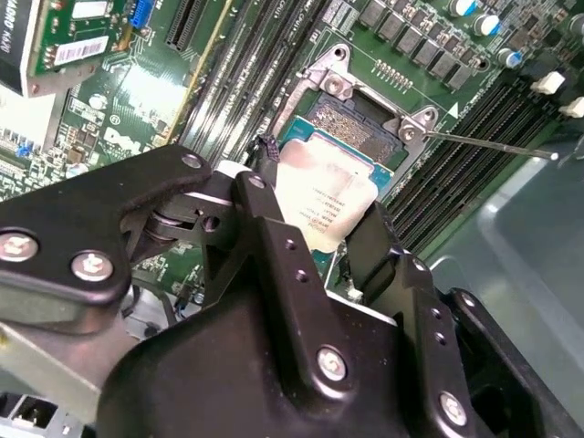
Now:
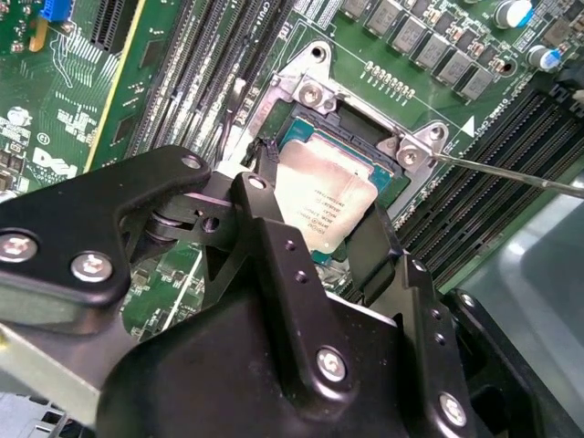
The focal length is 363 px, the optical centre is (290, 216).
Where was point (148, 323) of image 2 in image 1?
[188, 278]
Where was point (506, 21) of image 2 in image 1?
[481, 30]
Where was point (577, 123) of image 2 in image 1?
[534, 108]
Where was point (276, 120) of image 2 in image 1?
[304, 106]
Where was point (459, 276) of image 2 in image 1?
[446, 232]
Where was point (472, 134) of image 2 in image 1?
[456, 116]
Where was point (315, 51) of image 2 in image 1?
[337, 51]
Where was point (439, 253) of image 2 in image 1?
[430, 213]
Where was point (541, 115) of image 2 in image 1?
[508, 101]
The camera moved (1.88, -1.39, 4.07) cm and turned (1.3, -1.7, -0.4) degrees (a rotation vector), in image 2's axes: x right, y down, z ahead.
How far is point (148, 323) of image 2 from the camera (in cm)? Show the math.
Match in image 1: (188, 278)
Lens distortion: small
Without the rotation = (188, 278) rotated by (-1.3, 1.7, 0.4) degrees = (199, 285)
Parallax in x = 199 - 148 = 51 px
Pixels from centre = 199 - 290 = -91 px
Depth = (focal length * move right - pixels from centre * move ahead) / parallax = (363 * 1.88 - (-91) * 4.07) / 51 = (682.44 - (-370.37)) / 51 = 1052.81 / 51 = 20.6 cm
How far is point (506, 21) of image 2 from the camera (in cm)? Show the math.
Match in image 1: (481, 30)
Lens distortion: small
Without the rotation = (481, 30) rotated by (-1.3, 1.7, 0.4) degrees = (494, 39)
Parallax in y = 39 - 21 = 18 px
Pixels from centre = 39 - 216 = -177 px
Depth = (focal length * move down - pixels from centre * move ahead) / parallax = (363 * (-1.39) - (-177) * 4.07) / 18 = (-504.57 - (-720.39)) / 18 = 215.82 / 18 = 12.0 cm
